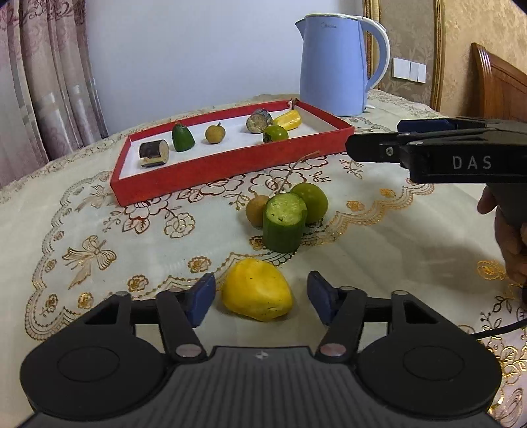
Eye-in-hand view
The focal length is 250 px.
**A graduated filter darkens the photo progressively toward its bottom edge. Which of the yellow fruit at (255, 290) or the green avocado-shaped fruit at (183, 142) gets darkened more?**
the yellow fruit

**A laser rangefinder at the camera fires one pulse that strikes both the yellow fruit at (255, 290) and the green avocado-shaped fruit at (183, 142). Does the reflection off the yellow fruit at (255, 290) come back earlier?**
yes

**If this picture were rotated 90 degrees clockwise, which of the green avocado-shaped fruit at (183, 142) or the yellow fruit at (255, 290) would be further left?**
the yellow fruit

